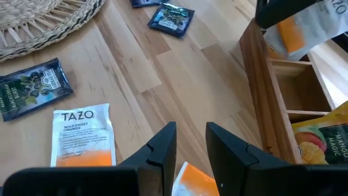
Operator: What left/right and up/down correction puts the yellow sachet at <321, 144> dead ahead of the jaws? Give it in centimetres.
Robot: 14.8 centimetres right, then 6.1 centimetres down.
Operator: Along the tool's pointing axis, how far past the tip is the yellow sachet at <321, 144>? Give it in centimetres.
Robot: 6.9 centimetres.
